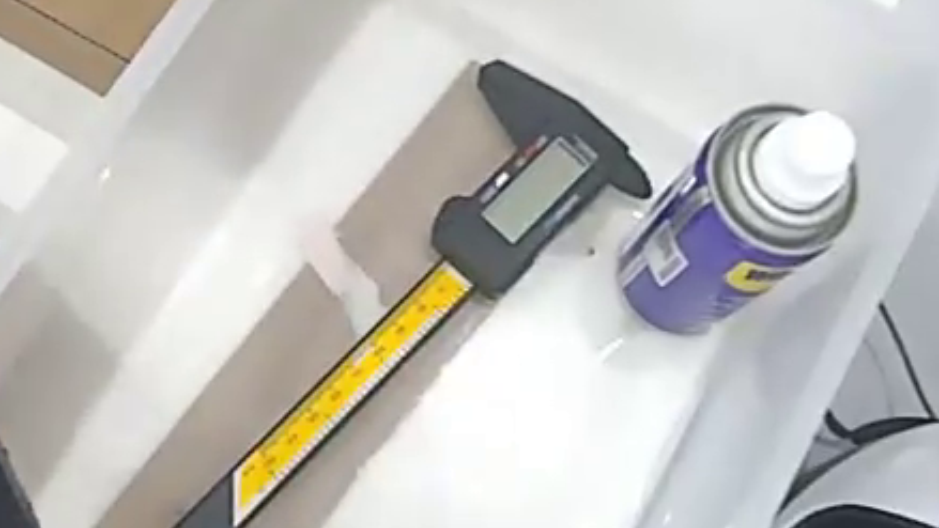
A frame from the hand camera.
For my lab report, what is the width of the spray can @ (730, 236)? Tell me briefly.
Around 4.0 cm, I'd say.
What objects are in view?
A digital caliper, a spray can, a white tray-like surface, brown flat pieces
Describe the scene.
A dark tool with a screen and a yellow scale lies diagonally on a white surface with brownish patches. An upright can stands to its right. A brown item shows in the top left corner, and a rounded white object with dark parts is at the lower right.
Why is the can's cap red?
It isn't red; the cap is white.
